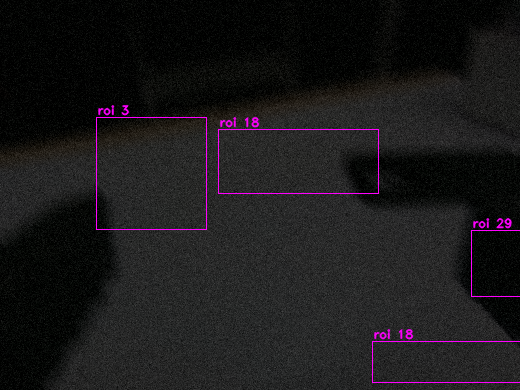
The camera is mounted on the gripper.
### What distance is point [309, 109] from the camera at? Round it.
0.48 metres

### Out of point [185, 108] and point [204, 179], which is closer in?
Point [204, 179]

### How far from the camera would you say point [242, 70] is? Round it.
1.81 metres

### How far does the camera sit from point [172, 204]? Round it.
0.30 metres

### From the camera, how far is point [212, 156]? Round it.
0.37 metres

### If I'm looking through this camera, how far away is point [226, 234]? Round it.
0.26 metres

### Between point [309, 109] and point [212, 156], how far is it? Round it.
0.18 metres

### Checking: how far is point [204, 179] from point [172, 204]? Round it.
0.05 metres

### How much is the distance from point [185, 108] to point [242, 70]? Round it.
0.55 metres

